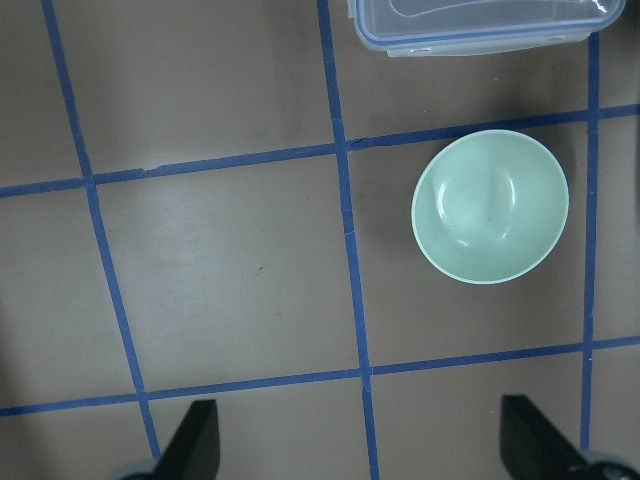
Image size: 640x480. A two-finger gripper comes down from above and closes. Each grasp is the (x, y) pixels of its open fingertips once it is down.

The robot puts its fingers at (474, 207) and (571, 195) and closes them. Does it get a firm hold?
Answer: Yes

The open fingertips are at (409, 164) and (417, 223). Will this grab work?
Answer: No

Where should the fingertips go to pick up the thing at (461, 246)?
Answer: [[479, 203], [526, 126]]

